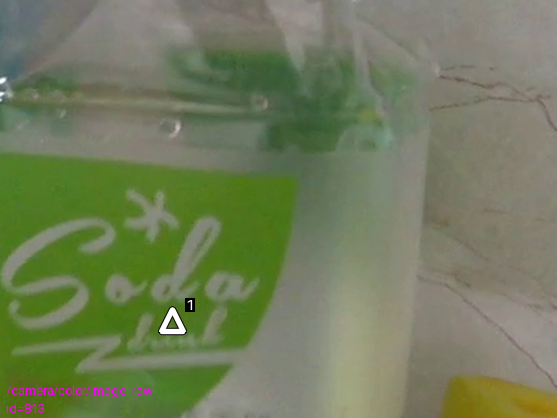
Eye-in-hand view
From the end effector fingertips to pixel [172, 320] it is 3.8 centimeters.
